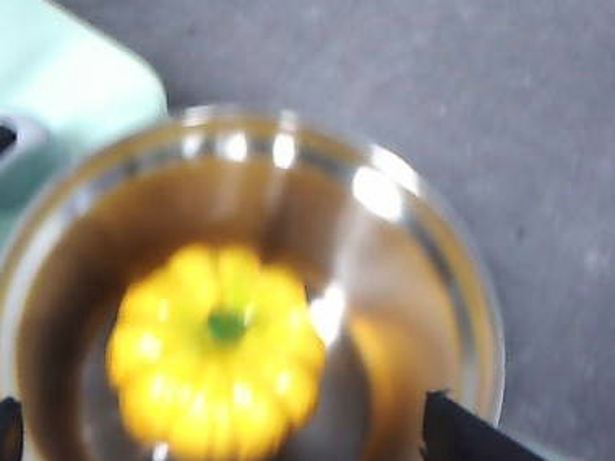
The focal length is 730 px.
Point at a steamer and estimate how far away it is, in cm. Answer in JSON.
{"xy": [240, 409], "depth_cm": 24.6}
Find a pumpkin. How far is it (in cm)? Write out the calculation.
Pixel: (218, 353)
Endpoints: (106, 356), (323, 356)
Apparent size = 323 - 106 = 217 px
Actual size ≈ 7.7 cm
Distance = focal length · actual size / apparent size = 730 · 7.7 / 217 = 25.9 cm
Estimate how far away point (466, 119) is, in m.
0.43
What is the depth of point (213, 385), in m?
0.25
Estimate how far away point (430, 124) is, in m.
0.42
